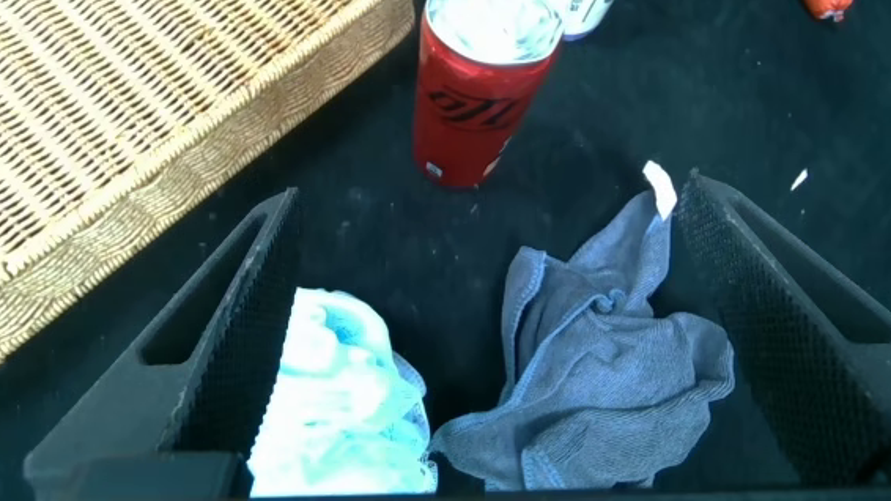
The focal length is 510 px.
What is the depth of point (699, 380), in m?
0.273
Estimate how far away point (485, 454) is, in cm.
27.6
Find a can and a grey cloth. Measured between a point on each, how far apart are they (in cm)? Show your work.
Can: pixel (490, 25), depth ≈ 19.1 cm
Grey cloth: pixel (616, 372), depth ≈ 26.0 cm
Offset across the image ≈ 16.7 cm
Depth offset = 26.0 - 19.1 = 6.9 cm
Distance = √(offset across the image² + depth offset²) = √(16.7² + 6.9²) = 18.1 cm
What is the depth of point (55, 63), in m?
0.305
